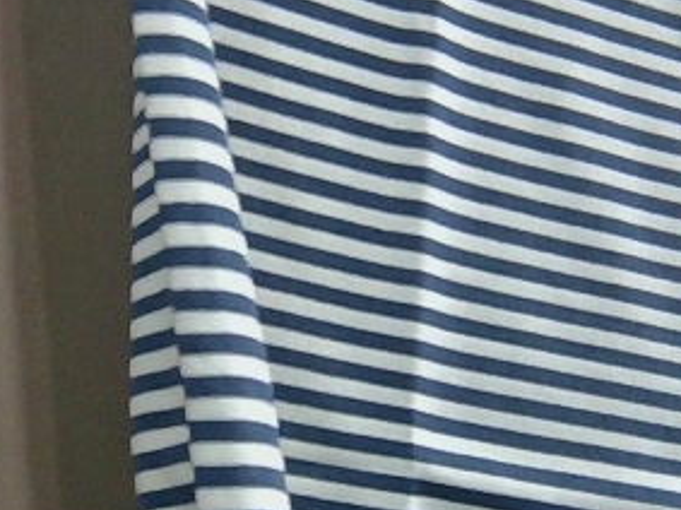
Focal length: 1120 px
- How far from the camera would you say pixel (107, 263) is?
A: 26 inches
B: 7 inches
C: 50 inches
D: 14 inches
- B
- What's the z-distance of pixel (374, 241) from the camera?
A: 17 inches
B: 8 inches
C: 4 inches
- B
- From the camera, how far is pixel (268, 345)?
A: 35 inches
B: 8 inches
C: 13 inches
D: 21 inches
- B
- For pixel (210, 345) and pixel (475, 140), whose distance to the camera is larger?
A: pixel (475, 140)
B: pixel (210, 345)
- A
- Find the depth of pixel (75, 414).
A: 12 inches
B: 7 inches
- B
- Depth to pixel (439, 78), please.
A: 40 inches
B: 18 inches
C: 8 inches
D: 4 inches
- C
